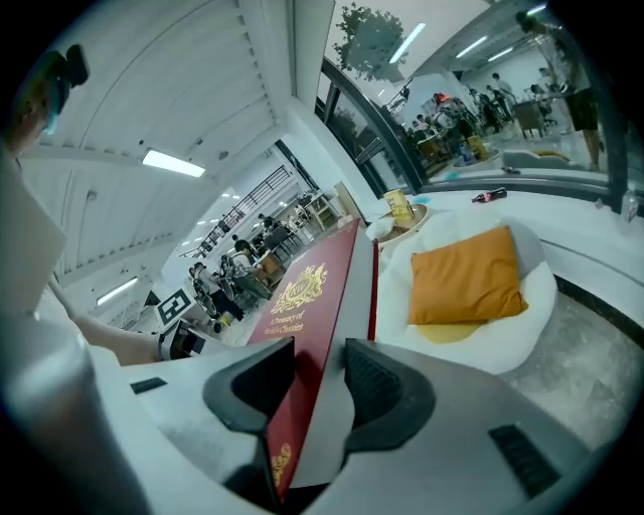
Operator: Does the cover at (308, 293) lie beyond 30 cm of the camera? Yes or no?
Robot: no
